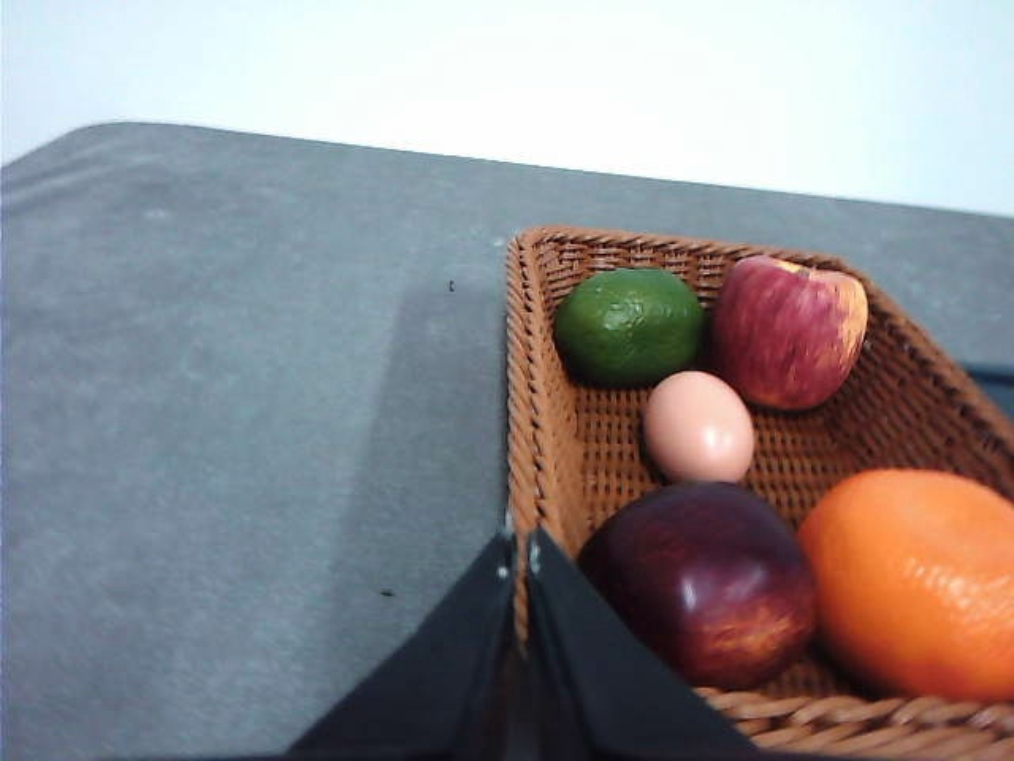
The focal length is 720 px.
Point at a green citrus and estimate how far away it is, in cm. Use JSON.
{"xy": [629, 325], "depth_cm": 33.6}
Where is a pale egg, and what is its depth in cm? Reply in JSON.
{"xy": [697, 425], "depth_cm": 28.8}
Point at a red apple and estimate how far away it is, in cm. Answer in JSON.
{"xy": [791, 332], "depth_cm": 32.8}
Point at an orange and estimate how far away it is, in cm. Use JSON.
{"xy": [914, 579], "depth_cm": 20.5}
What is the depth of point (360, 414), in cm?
34.4
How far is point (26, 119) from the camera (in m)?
0.688
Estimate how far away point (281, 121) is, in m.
0.694
